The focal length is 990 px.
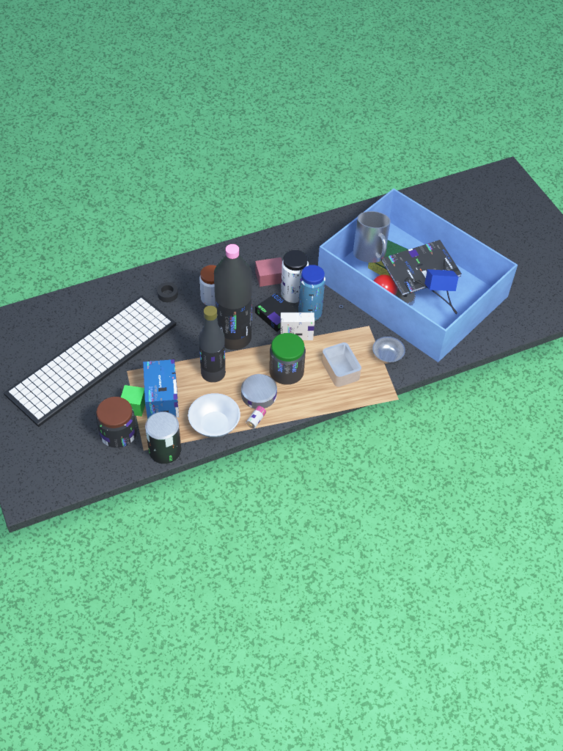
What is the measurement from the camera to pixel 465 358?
2.467 m

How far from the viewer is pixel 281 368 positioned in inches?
92.46

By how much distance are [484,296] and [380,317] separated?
0.262m

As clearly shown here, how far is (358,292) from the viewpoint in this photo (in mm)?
2516

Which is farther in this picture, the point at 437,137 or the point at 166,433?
the point at 437,137

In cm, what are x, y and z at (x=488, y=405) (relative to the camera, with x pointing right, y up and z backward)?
(69.6, -10.0, -334.4)

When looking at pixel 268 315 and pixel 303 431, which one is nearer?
pixel 268 315

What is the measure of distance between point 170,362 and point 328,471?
0.985m

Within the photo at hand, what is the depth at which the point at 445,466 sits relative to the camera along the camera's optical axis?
3.195 meters

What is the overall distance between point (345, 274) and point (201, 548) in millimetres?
999

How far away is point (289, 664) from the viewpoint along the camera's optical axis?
2.789 m

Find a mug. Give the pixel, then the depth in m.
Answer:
[371, 236], 2.480 m

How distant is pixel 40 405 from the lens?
2.327m

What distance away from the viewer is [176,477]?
314.4cm

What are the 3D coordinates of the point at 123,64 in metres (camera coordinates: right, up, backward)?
(-0.700, 1.380, -4.409)

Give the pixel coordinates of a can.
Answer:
(163,437)

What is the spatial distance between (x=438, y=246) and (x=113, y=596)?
1.366 metres

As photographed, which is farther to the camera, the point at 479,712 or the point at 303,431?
the point at 303,431

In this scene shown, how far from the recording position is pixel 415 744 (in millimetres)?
2665
